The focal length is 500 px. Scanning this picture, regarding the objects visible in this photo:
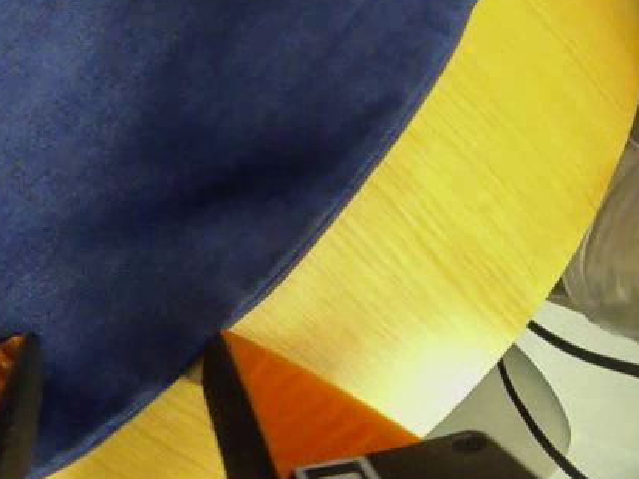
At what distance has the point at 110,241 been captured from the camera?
0.426 feet

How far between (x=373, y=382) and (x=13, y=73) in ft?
0.53

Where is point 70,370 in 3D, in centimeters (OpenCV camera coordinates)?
(-6.9, 4.7, 13.0)

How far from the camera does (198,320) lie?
141 mm

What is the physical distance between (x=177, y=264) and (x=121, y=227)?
0.02 metres

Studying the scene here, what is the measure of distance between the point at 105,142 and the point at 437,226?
0.11m

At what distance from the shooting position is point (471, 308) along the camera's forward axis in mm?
177

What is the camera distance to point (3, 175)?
0.382ft

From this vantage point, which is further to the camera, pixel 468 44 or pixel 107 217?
pixel 468 44

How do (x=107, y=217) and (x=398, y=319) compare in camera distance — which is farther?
(x=398, y=319)

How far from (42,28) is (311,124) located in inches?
3.45

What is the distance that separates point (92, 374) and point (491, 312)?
0.14 metres

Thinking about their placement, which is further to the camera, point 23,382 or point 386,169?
point 386,169

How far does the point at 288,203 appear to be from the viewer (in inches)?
5.74

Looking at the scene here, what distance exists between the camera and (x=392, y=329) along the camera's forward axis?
0.547ft

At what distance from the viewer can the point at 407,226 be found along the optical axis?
16.5 centimetres

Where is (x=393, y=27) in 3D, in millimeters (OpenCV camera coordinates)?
(29, -75, 149)

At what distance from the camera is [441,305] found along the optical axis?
0.17 metres

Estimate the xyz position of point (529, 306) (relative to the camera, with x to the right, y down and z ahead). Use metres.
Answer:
(0.088, 0.033, 0.188)

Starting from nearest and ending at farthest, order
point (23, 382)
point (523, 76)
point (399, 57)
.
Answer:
point (23, 382) → point (399, 57) → point (523, 76)

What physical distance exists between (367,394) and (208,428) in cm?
5.4

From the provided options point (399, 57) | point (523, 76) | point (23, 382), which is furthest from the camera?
point (523, 76)

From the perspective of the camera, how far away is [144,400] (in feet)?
0.46
